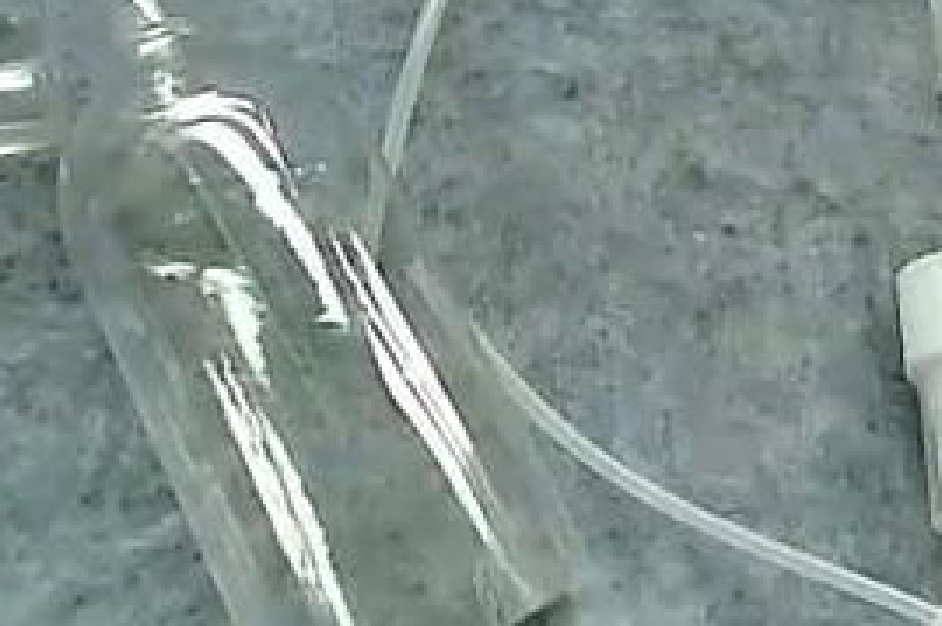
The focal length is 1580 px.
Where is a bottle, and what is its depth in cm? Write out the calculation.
Location: (379, 522)
Endpoints: (136, 400), (417, 265)
Span in the image = √((417 - 136)² + (400 - 265)²) = 312 px
Real span ≈ 4.4 cm
Depth = focal length · real span / span in the image = 1580 · 4.4 / 312 = 22.3 cm
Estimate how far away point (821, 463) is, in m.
0.240
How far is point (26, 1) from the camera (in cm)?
23.4
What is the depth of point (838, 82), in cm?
27.0
